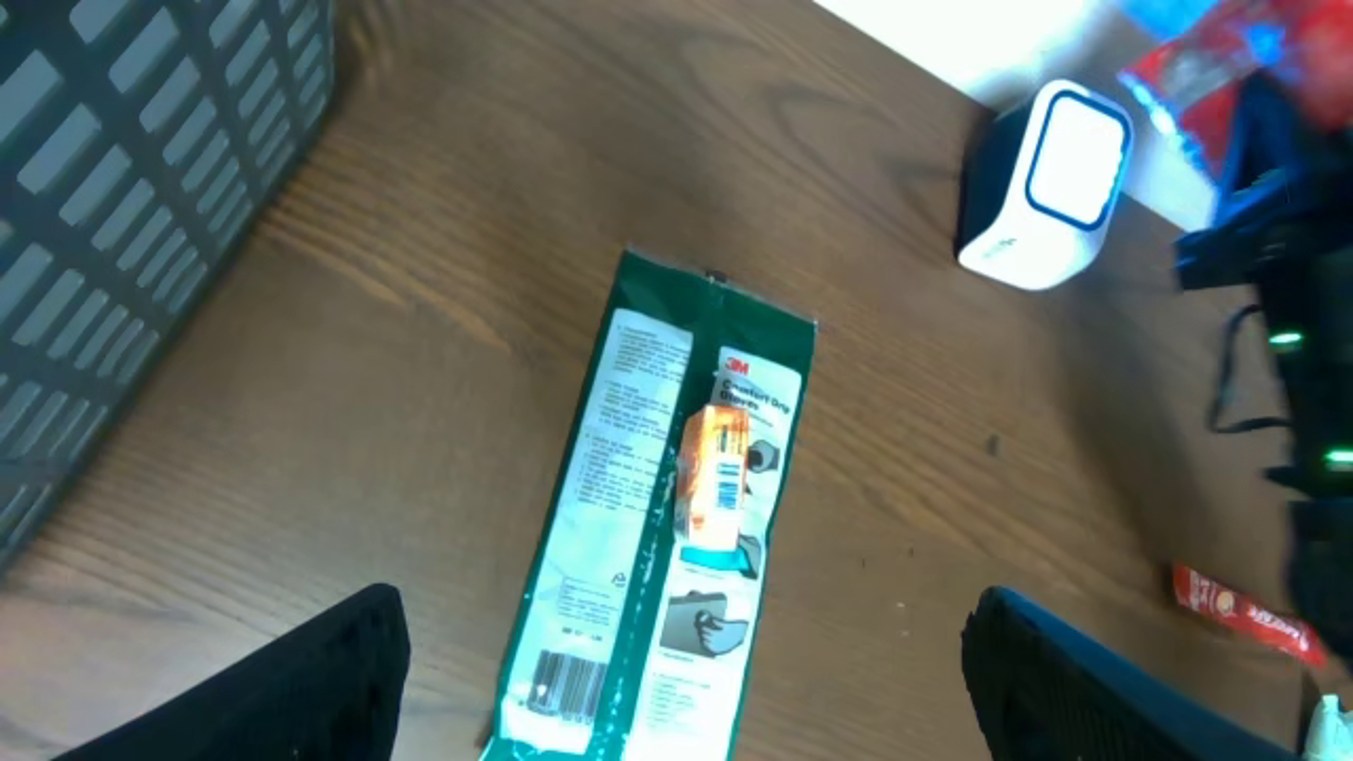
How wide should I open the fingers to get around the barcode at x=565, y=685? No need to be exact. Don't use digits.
Thirty-five millimetres
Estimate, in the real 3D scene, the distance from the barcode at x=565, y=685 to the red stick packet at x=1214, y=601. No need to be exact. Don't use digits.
Five hundred two millimetres
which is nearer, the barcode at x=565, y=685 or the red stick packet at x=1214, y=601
The barcode
